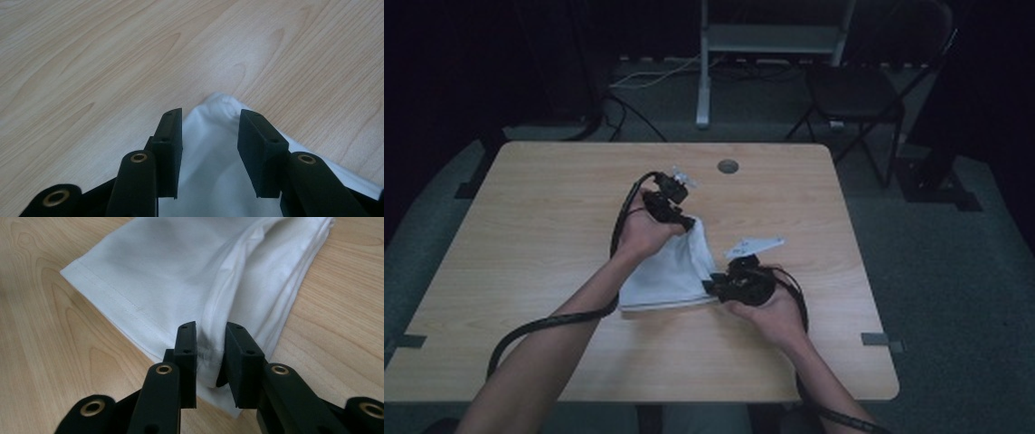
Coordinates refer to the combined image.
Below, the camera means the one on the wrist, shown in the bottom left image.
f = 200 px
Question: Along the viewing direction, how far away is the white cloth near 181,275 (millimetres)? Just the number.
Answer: 169

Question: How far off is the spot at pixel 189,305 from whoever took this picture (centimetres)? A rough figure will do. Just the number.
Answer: 14

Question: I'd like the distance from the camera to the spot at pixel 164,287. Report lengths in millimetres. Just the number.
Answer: 165

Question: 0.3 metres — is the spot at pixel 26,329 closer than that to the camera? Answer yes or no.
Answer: Yes

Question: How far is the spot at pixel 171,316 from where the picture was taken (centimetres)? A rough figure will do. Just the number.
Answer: 14

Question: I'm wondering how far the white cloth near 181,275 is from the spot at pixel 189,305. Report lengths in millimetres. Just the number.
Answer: 39

